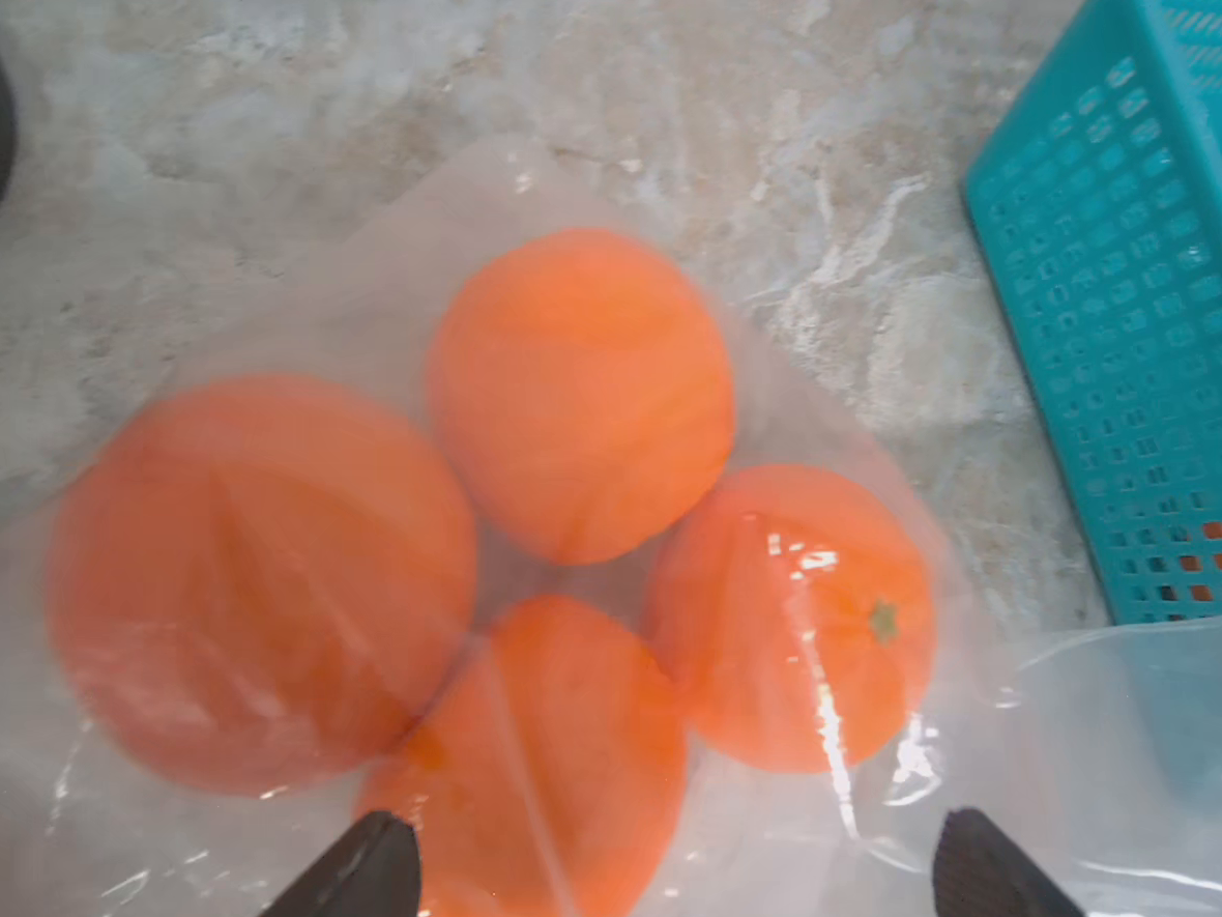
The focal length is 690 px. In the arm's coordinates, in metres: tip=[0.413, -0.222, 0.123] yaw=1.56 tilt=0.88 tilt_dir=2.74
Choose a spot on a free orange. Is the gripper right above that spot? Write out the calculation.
Free orange: at (792, 592)
Going straight down, the gripper lands at: (585, 780)
Gap right in the picture ~ 0.048 m
Gap up in the picture ~ 0.036 m
Picture right, in the arm's axes = (cos(yaw), sin(yaw)) = (cos(1.56), sin(1.56)) = (0.011, 1.000)
Picture up, in the arm's axes = (-sin(yaw), cos(yaw)) = (-1.000, 0.011)
Move = gap right * picture right + gap up * picture up = 0.048 * (0.011, 1.000) + 0.036 * (-1.000, 0.011) = (-0.035, 0.048) m
New position = tip + move = (0.413, -0.222) + (-0.035, 0.048) = (0.378, -0.174) m
Distance to move = sqrt((-0.035)**2 + 0.048**2) = 0.059 m
Lined up (within 0.02 m)? 0.059 >= 0.02, so no
